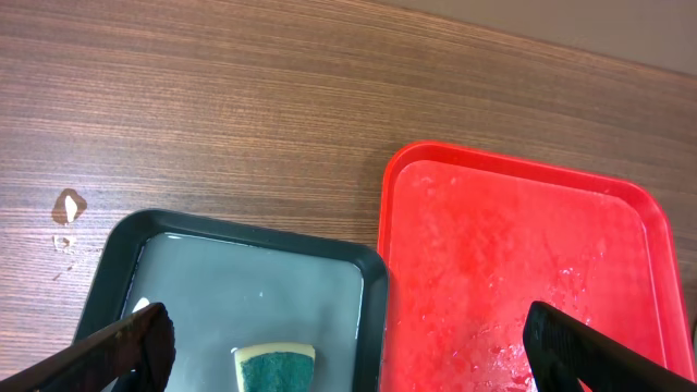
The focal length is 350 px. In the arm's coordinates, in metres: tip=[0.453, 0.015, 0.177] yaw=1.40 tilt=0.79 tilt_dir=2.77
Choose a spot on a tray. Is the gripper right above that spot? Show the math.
Tray: pixel (253, 284)
Going straight down, the gripper lands at: (299, 314)
Offset right in the picture ≈ -0.036 m
Offset up in the picture ≈ 0.020 m
Picture right, in the arm's axes = (cos(yaw), sin(yaw)) = (cos(1.40), sin(1.40)) = (0.170, 0.985)
Picture up, in the arm's axes = (-sin(yaw), cos(yaw)) = (-0.985, 0.170)
Move = offset right · picture right + offset up · picture up = -0.036 · (0.170, 0.985) + 0.020 · (-0.985, 0.170) = (-0.026, -0.032) m
New position = tip + move = (0.453, 0.015) + (-0.026, -0.032) = (0.427, -0.017) m
Length of the move = √((-0.026)² + (-0.032)²) = 0.041 m
Lined up (within 0.02 m)? 0.041 ≥ 0.02, so no
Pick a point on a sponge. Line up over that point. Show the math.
Sponge: pixel (274, 365)
Going straight down, the gripper lands at: (299, 314)
Offset right in the picture ≈ -0.017 m
Offset up in the picture ≈ -0.032 m
Picture right, in the arm's axes = (cos(yaw), sin(yaw)) = (cos(1.40), sin(1.40)) = (0.170, 0.985)
Picture up, in the arm's axes = (-sin(yaw), cos(yaw)) = (-0.985, 0.170)
Move = offset right · picture right + offset up · picture up = -0.017 · (0.170, 0.985) + (-0.032) · (-0.985, 0.170) = (0.029, -0.022) m
New position = tip + move = (0.453, 0.015) + (0.029, -0.022) = (0.482, -0.007) m
Length of the move = √(0.029² + (-0.022)²) = 0.036 m
Lined up before the move (within 0.02 m)? 0.036 ≥ 0.02, so no
